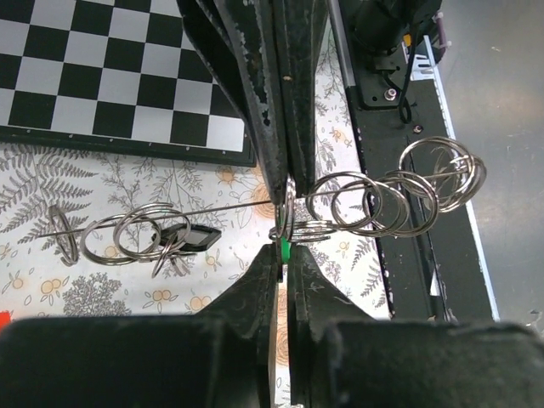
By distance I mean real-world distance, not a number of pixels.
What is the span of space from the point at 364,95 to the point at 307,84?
37.0cm

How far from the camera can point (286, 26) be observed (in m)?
0.082

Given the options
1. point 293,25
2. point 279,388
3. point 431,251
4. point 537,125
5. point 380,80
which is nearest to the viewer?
point 293,25

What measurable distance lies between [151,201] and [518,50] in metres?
0.533

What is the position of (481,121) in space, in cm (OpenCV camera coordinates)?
(27.2, -10.8, 45.8)

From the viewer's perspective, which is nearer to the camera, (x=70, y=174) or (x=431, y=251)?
(x=70, y=174)

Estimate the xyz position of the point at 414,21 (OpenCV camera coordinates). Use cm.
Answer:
(14.5, -18.6, 36.4)

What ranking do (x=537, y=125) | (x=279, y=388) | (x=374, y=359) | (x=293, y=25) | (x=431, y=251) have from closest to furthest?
(x=374, y=359) < (x=293, y=25) < (x=279, y=388) < (x=431, y=251) < (x=537, y=125)

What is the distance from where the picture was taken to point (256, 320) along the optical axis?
0.241ft

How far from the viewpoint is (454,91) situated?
461 mm

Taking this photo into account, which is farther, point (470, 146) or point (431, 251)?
point (470, 146)

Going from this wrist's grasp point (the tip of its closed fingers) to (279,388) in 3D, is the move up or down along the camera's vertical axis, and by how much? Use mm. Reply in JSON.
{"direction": "down", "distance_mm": 158}

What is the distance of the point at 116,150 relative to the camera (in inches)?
14.20

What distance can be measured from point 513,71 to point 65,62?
0.552 m

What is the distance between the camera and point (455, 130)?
44.7cm

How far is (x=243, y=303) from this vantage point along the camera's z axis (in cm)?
8.6

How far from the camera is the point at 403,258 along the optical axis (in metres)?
0.399

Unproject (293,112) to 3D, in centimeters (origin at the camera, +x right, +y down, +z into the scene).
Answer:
(0.5, -2.2, 8.8)

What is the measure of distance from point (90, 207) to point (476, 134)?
45.5 cm

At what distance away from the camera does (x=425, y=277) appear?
398 millimetres

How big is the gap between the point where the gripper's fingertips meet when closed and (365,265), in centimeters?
26.4

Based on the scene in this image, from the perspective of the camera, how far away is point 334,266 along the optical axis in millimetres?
385

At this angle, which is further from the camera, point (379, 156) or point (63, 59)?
point (379, 156)

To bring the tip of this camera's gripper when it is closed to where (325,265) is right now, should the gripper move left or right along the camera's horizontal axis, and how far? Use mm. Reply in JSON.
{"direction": "right", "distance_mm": 50}

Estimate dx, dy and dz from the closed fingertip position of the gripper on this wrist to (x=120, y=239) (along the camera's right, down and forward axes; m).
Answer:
(-0.151, 0.014, 0.208)

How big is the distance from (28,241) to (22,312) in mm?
62

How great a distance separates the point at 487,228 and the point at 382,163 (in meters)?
0.151
